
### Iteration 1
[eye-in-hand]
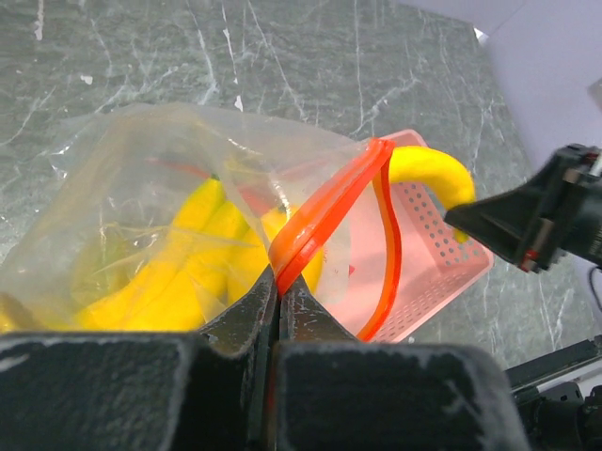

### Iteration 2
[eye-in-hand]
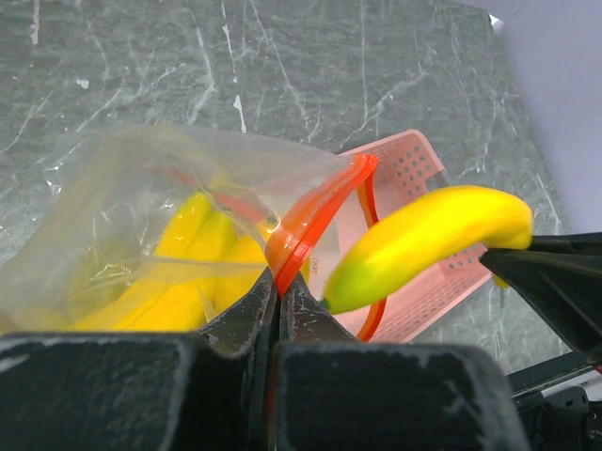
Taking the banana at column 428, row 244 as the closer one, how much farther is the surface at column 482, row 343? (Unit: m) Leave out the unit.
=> 0.342
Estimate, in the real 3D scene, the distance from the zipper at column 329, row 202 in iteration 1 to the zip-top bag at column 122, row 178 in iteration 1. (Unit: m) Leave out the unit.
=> 0.325
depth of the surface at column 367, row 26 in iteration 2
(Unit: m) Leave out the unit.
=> 0.629
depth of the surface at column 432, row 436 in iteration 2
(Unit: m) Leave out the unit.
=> 0.028
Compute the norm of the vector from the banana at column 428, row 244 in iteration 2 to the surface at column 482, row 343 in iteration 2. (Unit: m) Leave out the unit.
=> 0.423
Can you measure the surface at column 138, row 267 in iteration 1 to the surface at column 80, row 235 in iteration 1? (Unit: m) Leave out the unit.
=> 0.086
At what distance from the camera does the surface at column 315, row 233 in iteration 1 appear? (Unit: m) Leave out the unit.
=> 0.121
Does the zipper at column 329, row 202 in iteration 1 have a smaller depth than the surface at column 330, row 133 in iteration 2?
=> Yep.
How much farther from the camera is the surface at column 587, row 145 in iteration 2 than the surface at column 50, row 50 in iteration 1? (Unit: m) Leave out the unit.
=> 0.279
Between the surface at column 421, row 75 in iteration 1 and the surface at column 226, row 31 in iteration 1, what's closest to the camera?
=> surface at column 226, row 31 in iteration 1
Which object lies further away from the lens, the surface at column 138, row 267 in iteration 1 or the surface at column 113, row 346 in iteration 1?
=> surface at column 138, row 267 in iteration 1
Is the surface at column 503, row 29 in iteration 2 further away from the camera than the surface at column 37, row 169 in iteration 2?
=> Yep.
